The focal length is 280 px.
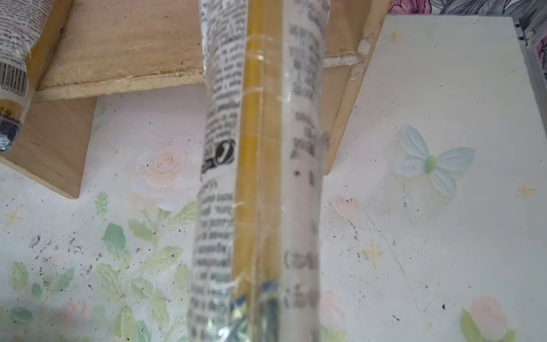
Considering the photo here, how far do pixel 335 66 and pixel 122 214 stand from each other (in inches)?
13.70

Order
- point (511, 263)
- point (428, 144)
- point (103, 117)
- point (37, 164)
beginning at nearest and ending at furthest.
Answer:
point (37, 164) < point (511, 263) < point (428, 144) < point (103, 117)

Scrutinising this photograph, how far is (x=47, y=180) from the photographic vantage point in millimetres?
354

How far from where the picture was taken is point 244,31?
8.2 cm

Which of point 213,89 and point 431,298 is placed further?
point 431,298

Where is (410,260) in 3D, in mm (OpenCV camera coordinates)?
(176, 109, 369)

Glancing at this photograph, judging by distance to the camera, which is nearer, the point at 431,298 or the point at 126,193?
the point at 431,298

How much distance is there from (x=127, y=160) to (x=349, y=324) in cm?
39.3

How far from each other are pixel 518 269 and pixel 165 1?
1.622ft

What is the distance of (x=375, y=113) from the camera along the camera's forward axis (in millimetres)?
461

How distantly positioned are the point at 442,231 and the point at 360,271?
0.124 metres

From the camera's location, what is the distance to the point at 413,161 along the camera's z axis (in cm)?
42.6

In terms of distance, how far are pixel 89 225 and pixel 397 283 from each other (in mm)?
436

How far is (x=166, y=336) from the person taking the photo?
33.3cm

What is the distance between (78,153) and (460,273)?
568 millimetres

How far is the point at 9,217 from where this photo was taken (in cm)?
39.8

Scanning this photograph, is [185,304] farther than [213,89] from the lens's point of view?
Yes

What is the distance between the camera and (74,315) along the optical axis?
1.122 ft

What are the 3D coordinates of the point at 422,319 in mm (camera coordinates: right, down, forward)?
(178, 168, 340)

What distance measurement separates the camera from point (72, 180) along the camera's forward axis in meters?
0.399

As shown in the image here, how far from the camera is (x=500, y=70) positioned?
0.492m

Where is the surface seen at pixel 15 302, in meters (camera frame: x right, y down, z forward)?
(-0.356, 0.169, 0.348)

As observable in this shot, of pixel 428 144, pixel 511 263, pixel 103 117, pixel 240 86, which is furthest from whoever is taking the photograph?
pixel 103 117
